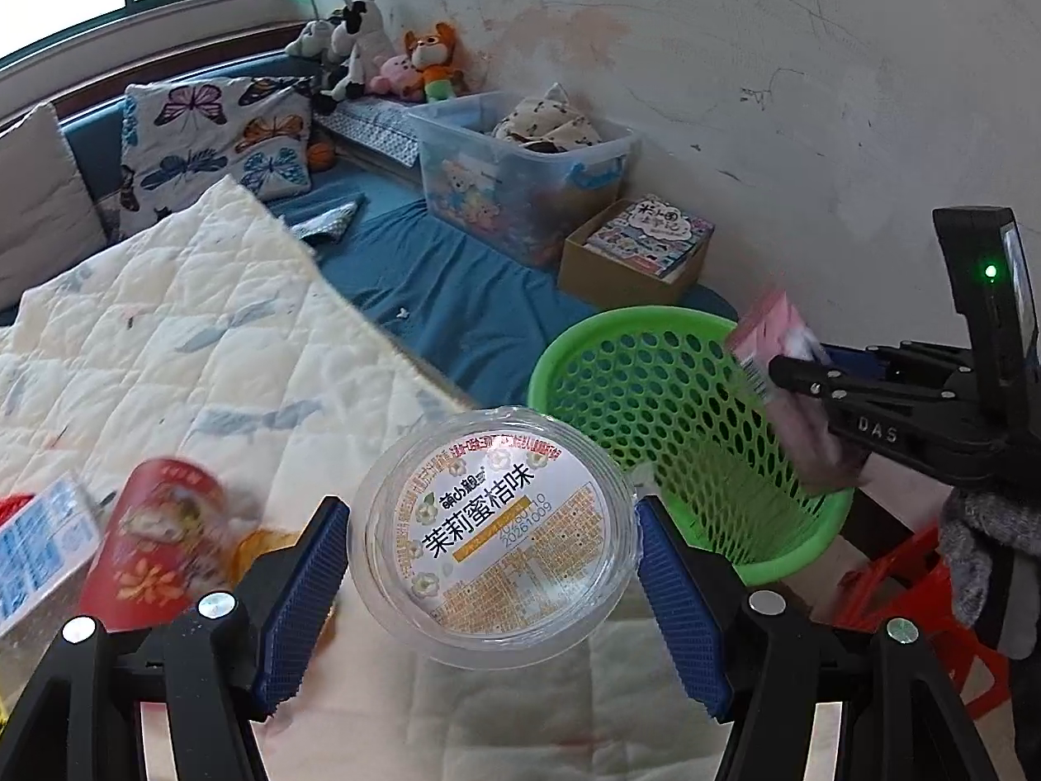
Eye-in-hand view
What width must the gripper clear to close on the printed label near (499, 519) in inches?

The width across the printed label near (499, 519) works out to 2.0 inches.

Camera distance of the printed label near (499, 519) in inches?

Seen from the camera, the printed label near (499, 519) lies at a depth of 4.8 inches.

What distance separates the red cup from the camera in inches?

Measured from the camera, the red cup is 6.2 inches away.

